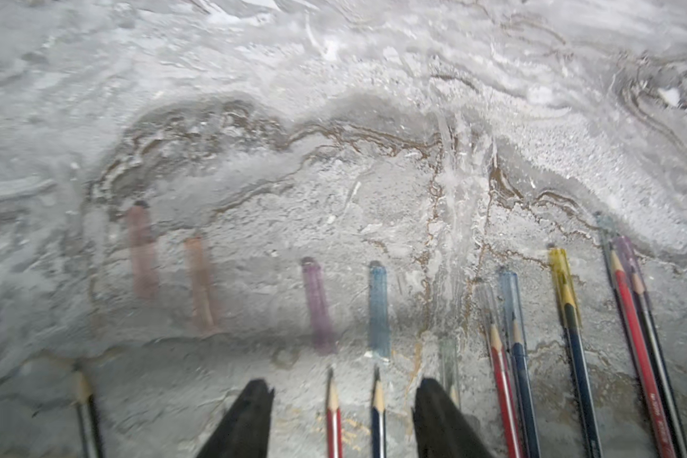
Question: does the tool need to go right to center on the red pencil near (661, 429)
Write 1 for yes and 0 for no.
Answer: 1

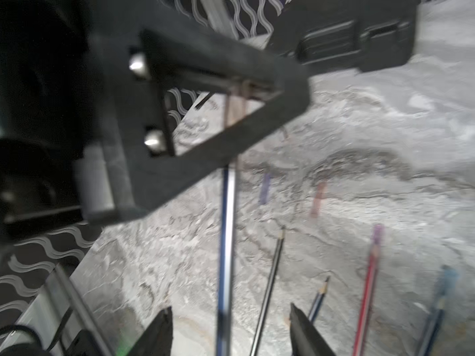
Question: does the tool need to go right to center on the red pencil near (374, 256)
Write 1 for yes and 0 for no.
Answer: 1

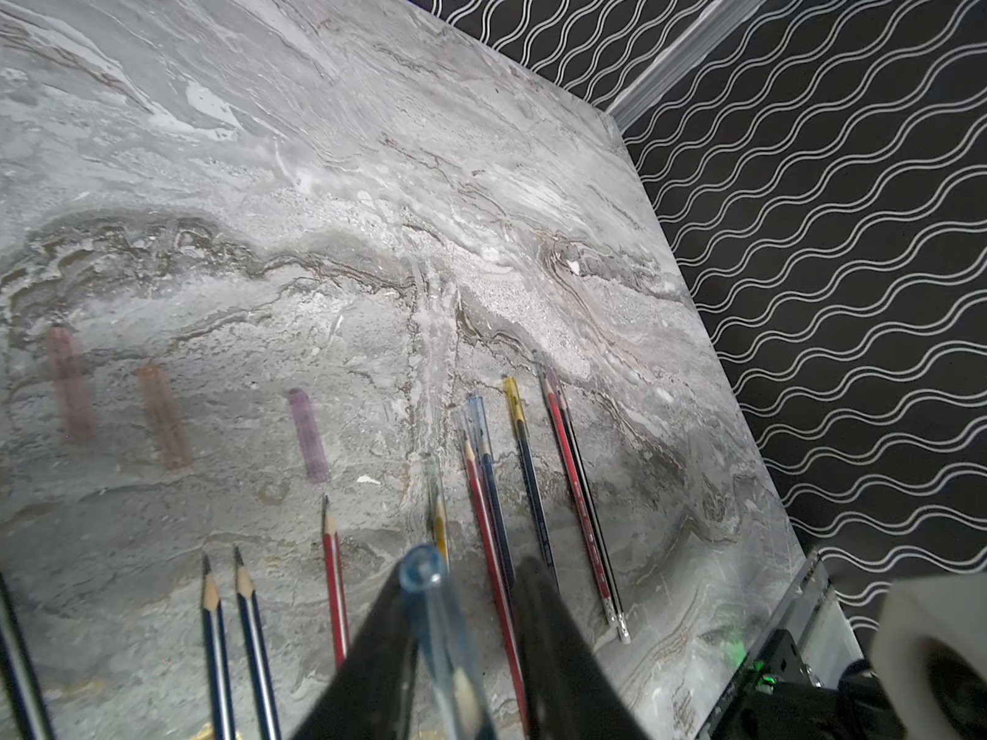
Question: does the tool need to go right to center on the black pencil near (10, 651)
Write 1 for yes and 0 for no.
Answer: 0

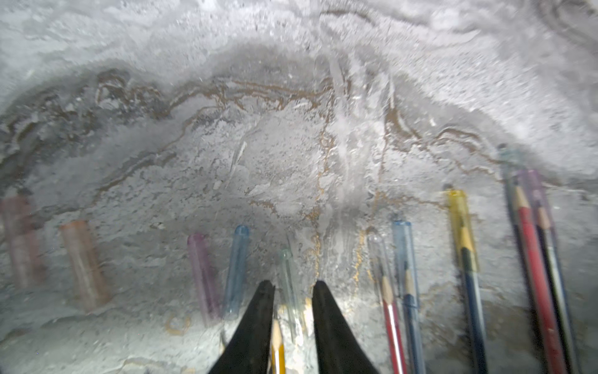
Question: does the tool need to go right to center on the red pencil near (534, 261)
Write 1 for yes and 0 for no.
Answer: 1

